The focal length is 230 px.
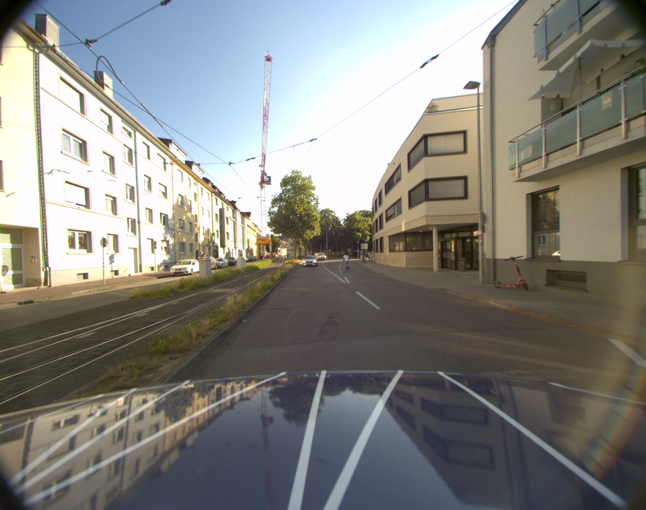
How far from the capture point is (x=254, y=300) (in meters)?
7.59

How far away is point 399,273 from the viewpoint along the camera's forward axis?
15.5 meters

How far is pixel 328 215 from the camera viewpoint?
73.3 meters

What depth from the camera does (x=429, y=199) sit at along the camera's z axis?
50.1 ft

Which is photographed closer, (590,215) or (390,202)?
(590,215)

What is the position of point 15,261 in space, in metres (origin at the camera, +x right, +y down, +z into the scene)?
(-15.84, 0.20, 11.64)

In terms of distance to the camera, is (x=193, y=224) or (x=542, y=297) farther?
(x=193, y=224)

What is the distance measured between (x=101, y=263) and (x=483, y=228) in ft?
77.5

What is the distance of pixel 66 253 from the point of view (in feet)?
44.4

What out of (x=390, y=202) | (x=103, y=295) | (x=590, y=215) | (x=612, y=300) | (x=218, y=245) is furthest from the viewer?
(x=218, y=245)

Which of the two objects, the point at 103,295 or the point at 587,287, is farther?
the point at 103,295

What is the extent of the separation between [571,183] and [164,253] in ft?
101

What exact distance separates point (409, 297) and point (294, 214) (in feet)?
112

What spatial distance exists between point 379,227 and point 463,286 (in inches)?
911

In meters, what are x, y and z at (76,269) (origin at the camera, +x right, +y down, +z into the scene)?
(-15.47, 0.74, 14.19)

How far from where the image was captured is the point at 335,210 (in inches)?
3006

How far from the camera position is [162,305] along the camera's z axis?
316 inches

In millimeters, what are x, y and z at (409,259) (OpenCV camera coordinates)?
(8046, 181, 21414)

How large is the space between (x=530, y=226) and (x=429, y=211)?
7.52 metres

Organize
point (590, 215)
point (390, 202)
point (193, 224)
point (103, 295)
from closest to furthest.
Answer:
point (590, 215) < point (103, 295) < point (390, 202) < point (193, 224)

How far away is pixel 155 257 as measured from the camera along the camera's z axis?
22.8 metres

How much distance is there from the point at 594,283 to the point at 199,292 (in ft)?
46.5

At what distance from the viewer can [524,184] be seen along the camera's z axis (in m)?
8.19
